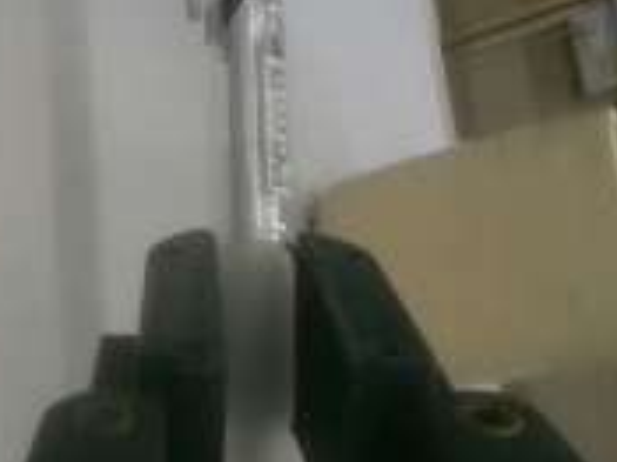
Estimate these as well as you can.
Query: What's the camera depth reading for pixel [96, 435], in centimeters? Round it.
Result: 6 cm
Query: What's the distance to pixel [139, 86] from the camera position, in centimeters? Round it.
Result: 23 cm
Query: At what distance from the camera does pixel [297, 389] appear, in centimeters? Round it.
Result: 9 cm
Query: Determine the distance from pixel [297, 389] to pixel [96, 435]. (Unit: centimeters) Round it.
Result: 3 cm
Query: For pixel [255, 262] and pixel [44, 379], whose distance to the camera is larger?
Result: pixel [44, 379]
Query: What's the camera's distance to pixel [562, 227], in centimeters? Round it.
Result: 26 cm
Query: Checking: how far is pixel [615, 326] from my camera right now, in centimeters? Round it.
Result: 25 cm
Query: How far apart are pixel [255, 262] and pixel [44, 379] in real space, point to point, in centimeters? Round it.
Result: 10 cm
